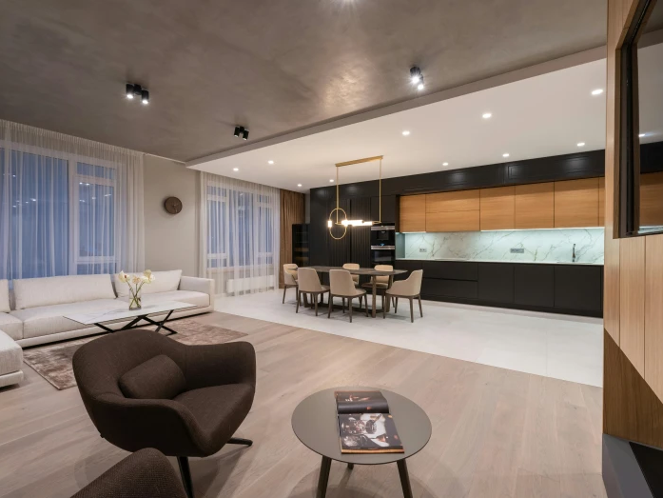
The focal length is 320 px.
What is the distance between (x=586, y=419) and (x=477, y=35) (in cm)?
289

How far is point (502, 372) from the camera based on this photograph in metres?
3.02

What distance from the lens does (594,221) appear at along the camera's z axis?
524cm

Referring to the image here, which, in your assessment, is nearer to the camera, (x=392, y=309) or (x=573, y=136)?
(x=573, y=136)

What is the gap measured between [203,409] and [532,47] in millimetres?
3477

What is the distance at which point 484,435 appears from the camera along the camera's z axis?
2035mm

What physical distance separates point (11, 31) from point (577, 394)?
5240mm

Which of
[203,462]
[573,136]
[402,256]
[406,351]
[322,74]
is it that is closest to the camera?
[203,462]

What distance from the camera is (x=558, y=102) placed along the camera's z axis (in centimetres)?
337

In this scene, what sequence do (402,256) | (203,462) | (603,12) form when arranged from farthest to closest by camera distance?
(402,256), (603,12), (203,462)

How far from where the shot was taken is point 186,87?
3257 mm

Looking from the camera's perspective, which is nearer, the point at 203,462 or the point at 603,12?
the point at 203,462

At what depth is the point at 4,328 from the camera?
10.9ft

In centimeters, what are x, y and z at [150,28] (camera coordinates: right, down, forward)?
(-136, -166, 236)

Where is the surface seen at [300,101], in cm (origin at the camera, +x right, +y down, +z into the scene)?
(-36, -167, 358)

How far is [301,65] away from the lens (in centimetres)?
284

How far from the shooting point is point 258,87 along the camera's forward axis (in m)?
3.26

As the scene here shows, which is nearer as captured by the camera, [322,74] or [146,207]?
[322,74]

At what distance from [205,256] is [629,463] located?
683 cm

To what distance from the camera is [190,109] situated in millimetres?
3794

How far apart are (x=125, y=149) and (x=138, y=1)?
3.98 meters

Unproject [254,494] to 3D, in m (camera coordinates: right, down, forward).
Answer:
(-0.38, 1.19, 1.54)

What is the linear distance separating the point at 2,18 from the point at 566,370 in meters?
5.48
